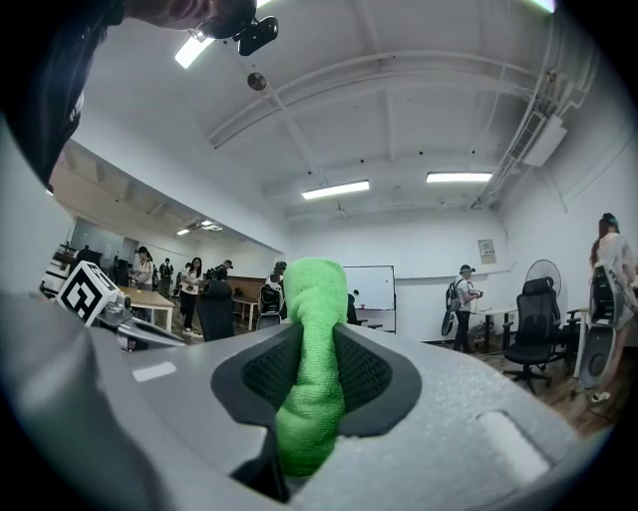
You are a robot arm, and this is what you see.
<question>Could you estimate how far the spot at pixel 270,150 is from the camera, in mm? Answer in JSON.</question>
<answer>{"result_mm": 2300}</answer>
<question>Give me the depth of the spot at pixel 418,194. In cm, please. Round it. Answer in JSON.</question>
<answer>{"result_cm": 284}</answer>
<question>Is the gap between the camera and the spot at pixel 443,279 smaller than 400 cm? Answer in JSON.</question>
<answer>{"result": true}</answer>
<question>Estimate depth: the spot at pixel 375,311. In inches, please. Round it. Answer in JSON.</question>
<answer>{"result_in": 114}</answer>
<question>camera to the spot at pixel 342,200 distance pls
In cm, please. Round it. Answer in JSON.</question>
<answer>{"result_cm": 337}</answer>
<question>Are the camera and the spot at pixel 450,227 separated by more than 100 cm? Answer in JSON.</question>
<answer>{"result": true}</answer>
